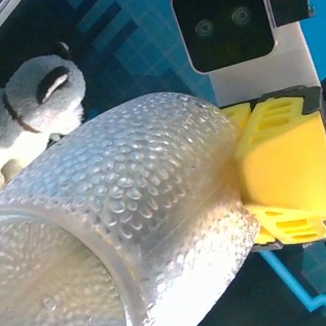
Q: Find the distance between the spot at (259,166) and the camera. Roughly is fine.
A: It's roughly 11 cm from the lens.
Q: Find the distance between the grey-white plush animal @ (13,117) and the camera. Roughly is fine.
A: It's roughly 56 cm from the lens.
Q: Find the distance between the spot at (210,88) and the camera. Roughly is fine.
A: It's roughly 67 cm from the lens.
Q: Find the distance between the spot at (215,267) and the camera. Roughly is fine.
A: It's roughly 10 cm from the lens.
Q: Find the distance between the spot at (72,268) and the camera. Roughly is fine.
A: It's roughly 10 cm from the lens.
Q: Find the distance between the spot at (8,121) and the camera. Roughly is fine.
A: It's roughly 56 cm from the lens.
